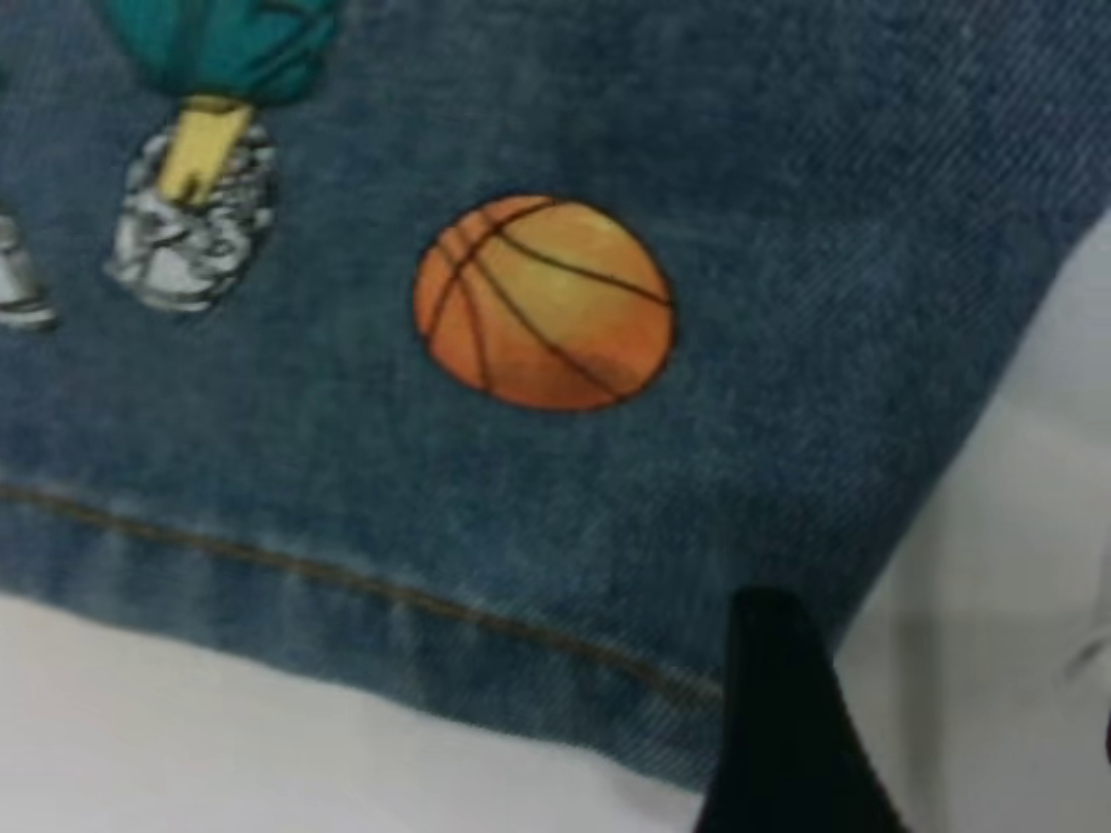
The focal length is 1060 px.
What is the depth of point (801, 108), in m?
0.110
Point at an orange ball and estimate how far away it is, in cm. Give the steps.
Pixel: (542, 304)
Endpoints: (545, 196), (545, 408)
Apparent span = 408 − 196 = 212 px
Physical span ≈ 2.4 cm
Depth = focal length × physical span / apparent span = 1060 × 2.4 / 212 = 12.0 cm
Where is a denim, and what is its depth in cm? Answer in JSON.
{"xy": [861, 183], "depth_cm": 11.1}
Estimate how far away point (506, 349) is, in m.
0.123
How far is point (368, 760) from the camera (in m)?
0.149
